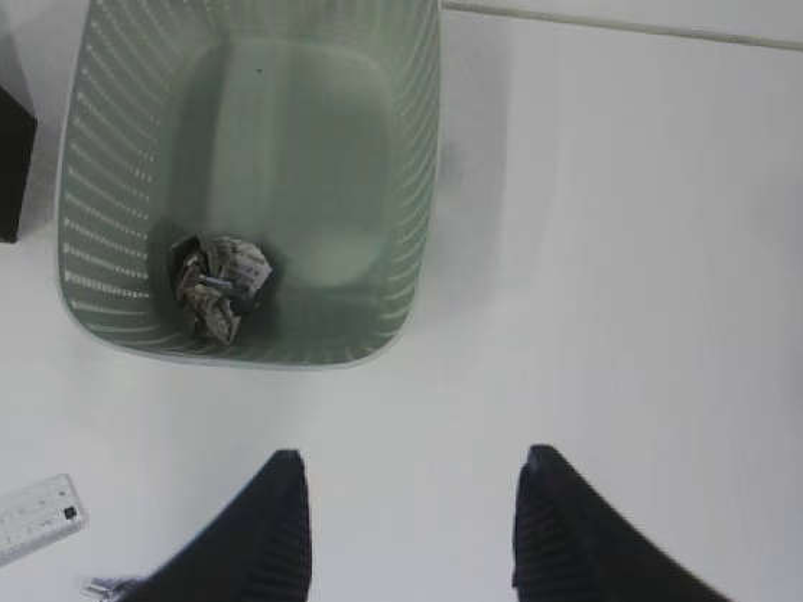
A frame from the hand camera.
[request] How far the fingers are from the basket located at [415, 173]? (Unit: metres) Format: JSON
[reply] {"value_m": 0.27}
